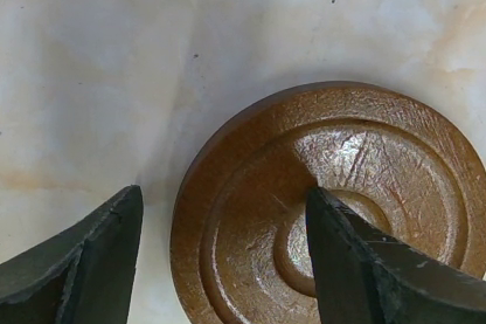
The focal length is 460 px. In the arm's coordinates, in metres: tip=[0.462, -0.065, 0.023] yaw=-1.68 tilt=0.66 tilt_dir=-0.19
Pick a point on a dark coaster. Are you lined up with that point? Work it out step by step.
Dark coaster: at (262, 211)
Where the gripper would land if lowered straight down: (223, 199)
Gap right in the image: about 0.012 m
Gap up in the image: about -0.003 m
Image right, in the arm's axes = (cos(yaw), sin(yaw)) = (cos(-1.68), sin(-1.68)) = (-0.109, -0.994)
Image up, in the arm's axes = (-sin(yaw), cos(yaw)) = (0.994, -0.109)
Move = gap right * image right + gap up * image up = 0.012 * (-0.109, -0.994) + (-0.003) * (0.994, -0.109) = (-0.004, -0.012) m
Goal = tip + move = (0.462, -0.065) + (-0.004, -0.012) = (0.458, -0.077) m
Length of the move = sqrt((-0.004)^2 + (-0.012)^2) = 0.013 m
Lined up (within 0.02 m)? 0.013 < 0.02, so yes
